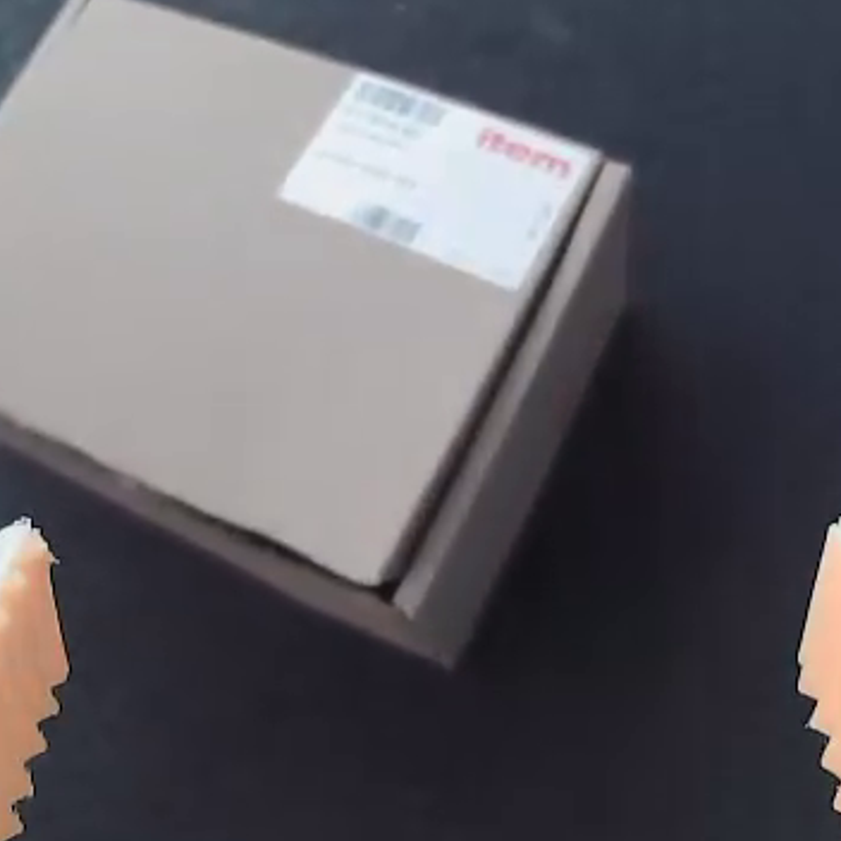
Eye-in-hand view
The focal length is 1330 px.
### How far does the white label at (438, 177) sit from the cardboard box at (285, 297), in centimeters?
Straight line: 5.0 cm.

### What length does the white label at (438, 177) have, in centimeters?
I make the white label at (438, 177) about 6.7 cm.

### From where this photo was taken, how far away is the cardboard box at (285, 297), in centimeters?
It's 32.0 cm away.

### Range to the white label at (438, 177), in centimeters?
Around 33.2 cm.

